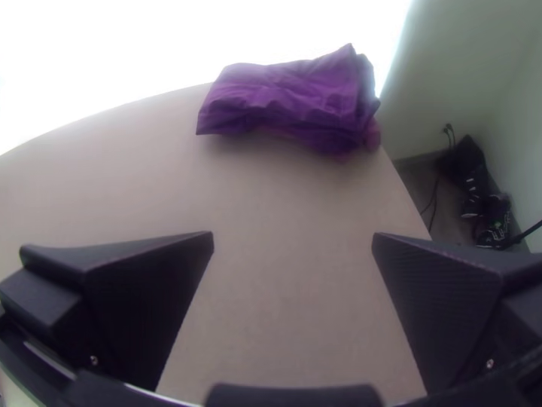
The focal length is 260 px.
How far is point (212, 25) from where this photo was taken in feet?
1.831

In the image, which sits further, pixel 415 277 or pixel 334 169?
pixel 334 169

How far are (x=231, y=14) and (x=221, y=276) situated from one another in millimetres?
625

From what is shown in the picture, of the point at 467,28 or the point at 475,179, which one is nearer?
the point at 467,28

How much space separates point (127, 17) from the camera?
1.562 ft

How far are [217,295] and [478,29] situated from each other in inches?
46.29

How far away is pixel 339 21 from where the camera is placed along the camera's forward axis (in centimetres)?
58.3

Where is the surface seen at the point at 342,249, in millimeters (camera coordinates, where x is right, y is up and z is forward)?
(93, -63, 329)

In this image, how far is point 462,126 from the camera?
1.109m

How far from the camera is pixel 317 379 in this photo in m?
0.252

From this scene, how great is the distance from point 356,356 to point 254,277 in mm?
161

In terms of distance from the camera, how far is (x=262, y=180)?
0.382m

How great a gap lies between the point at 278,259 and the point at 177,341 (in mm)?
172

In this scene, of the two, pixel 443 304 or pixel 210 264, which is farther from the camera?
pixel 210 264

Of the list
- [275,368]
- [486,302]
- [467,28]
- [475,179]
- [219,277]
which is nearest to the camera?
[486,302]

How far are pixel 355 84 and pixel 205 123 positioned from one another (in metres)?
0.237

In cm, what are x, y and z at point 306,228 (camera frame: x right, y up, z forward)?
(4.8, -3.4, 34.5)

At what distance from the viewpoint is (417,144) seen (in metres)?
1.191

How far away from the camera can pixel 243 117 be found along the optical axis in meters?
0.379

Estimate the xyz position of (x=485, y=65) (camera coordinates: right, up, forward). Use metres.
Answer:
(0.959, 0.590, 0.730)

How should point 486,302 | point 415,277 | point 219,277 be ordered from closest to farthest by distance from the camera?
point 486,302 < point 415,277 < point 219,277

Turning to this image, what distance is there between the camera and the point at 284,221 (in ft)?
1.150

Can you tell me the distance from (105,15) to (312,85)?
60.9 cm
